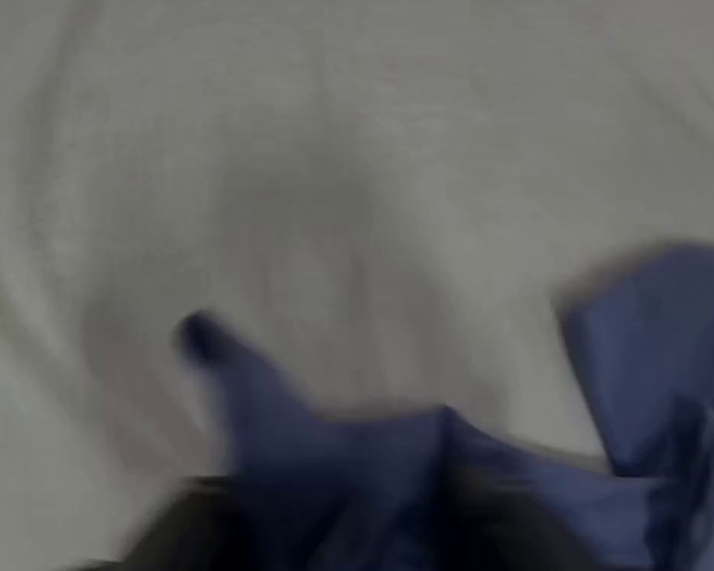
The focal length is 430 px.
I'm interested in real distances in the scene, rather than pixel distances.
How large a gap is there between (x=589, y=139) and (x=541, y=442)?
4.81 inches

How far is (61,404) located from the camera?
11.3 centimetres

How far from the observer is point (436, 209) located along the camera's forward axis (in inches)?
5.59

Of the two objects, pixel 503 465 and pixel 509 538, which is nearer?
pixel 509 538

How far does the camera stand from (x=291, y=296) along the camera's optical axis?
0.424ft

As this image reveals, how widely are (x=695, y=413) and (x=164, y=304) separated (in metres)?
0.181

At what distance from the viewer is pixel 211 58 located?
16.5 cm

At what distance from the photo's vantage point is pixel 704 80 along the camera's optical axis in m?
0.183

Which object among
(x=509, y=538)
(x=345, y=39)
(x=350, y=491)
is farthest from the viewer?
(x=345, y=39)

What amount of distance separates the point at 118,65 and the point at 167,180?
3.15 inches

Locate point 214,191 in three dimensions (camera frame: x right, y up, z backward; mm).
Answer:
(-49, 32, -141)

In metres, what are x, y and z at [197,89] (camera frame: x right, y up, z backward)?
(-0.065, 0.080, -0.158)

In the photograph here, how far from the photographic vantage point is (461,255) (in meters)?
0.137

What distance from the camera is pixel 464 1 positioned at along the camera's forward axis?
18.8cm

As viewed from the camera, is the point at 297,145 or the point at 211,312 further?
the point at 297,145

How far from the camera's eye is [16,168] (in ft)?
0.468

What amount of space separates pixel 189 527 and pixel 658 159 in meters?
0.213

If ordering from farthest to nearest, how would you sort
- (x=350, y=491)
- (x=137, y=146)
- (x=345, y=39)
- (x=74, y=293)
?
(x=345, y=39)
(x=137, y=146)
(x=74, y=293)
(x=350, y=491)

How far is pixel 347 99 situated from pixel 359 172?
3.6 centimetres

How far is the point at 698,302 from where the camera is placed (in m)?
0.128

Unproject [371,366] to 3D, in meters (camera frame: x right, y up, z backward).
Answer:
(0.004, -0.023, -0.123)

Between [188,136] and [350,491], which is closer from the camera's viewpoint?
[350,491]

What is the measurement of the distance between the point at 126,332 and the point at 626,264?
0.172m
